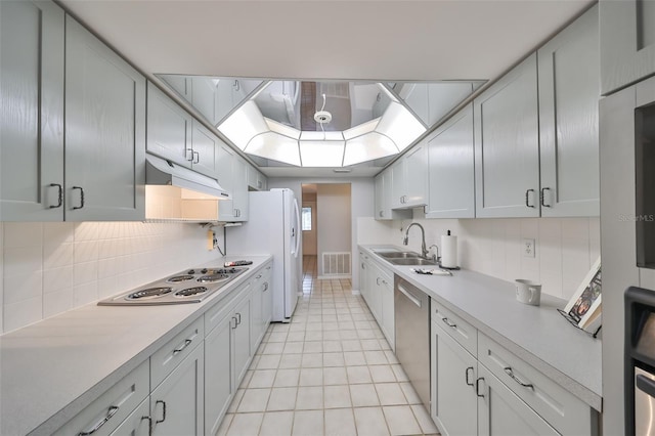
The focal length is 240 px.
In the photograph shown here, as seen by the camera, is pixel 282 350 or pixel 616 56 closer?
pixel 616 56

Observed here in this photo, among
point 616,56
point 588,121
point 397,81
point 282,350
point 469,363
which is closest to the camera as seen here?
point 616,56

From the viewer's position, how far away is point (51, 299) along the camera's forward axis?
115 centimetres

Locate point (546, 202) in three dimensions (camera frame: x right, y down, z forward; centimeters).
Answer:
(102, -7, 111)

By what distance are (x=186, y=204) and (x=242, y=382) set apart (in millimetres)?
1664

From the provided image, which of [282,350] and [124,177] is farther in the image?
[282,350]

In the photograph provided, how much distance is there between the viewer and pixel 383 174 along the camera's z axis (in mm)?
3928

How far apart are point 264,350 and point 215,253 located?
4.25 feet

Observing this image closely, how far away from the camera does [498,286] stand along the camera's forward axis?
162 cm

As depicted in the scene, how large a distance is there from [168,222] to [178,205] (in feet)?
0.69

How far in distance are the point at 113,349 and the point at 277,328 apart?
2457 millimetres

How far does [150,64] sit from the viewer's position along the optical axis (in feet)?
4.21

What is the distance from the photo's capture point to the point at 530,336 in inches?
36.7

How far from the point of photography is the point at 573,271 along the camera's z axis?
1269mm

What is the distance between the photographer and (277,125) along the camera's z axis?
3.36m

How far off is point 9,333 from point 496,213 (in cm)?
242

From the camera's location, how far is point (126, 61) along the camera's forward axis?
1.24 meters

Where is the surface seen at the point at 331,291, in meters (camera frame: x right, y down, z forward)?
(0.07, 1.46, 4.74)

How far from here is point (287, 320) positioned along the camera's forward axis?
3293 millimetres

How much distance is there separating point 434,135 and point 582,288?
1.55 metres

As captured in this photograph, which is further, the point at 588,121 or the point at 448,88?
the point at 448,88

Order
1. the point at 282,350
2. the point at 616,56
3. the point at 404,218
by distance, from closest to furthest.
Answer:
1. the point at 616,56
2. the point at 282,350
3. the point at 404,218

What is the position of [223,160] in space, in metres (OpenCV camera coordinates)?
(-1.07, -0.60, 2.46)
